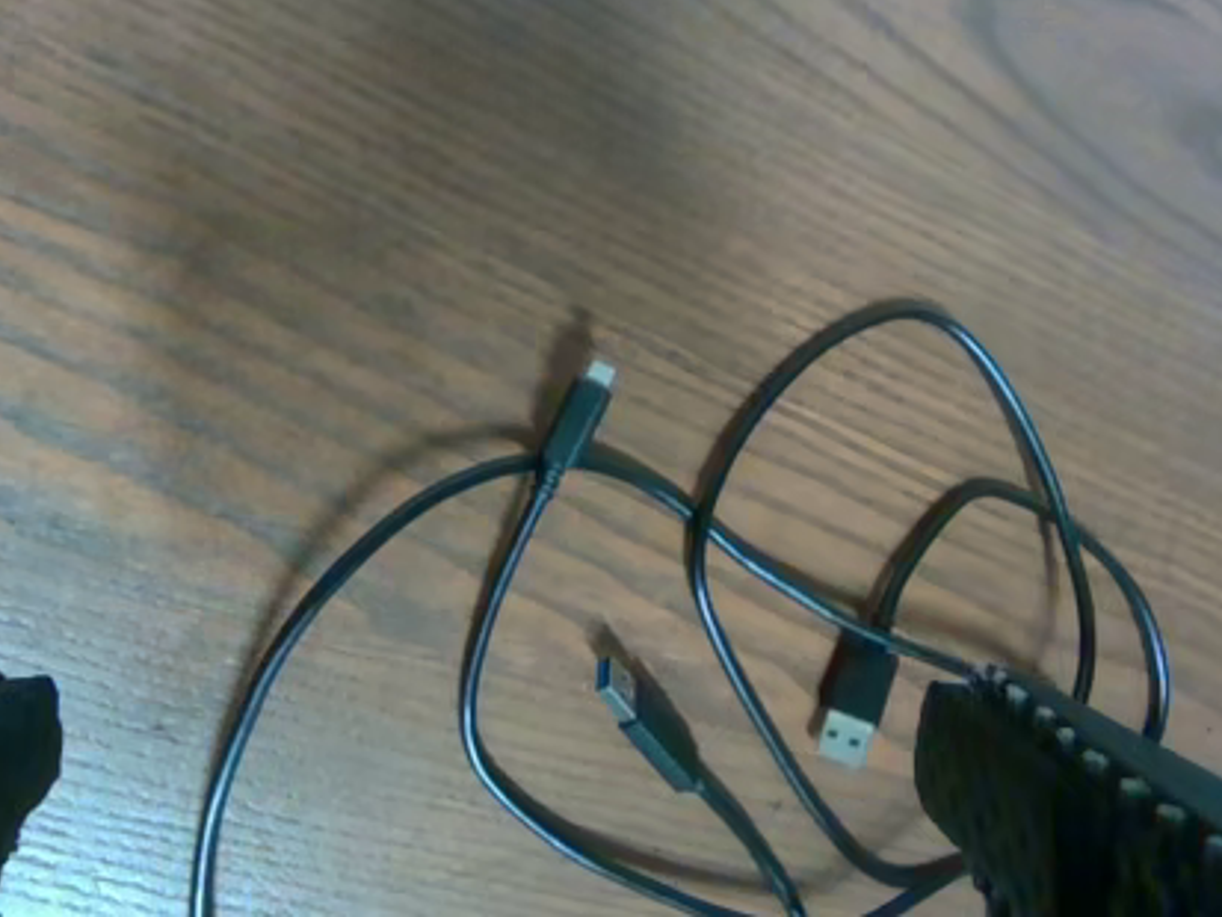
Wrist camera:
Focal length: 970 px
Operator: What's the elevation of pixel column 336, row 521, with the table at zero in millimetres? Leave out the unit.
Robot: 0
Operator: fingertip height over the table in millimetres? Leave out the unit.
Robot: 143
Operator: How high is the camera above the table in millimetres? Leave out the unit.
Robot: 236
